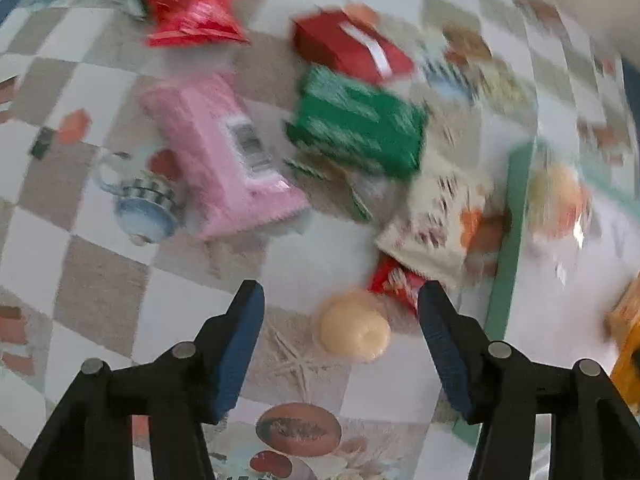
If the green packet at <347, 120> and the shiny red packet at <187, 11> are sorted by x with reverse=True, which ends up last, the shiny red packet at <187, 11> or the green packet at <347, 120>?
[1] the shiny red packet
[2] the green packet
1
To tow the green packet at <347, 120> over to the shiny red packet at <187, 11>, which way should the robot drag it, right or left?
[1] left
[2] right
1
